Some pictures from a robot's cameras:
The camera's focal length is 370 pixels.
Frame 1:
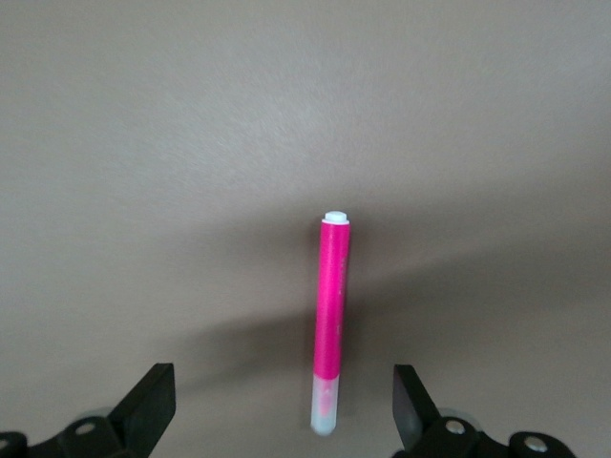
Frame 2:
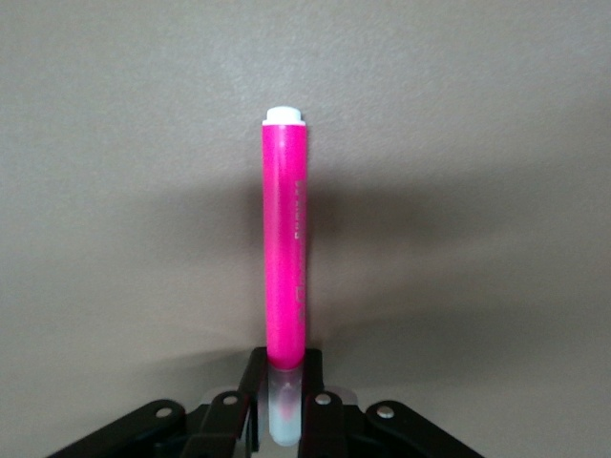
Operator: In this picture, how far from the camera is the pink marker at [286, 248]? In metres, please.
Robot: ~0.127 meters.
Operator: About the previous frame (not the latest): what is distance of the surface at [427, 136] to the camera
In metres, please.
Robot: ~0.202 meters.
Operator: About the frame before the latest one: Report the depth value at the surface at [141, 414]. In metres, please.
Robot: ~0.121 meters.
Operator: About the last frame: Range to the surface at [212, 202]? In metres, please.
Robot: ~0.135 meters.
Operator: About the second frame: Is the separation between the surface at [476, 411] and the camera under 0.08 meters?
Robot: No.
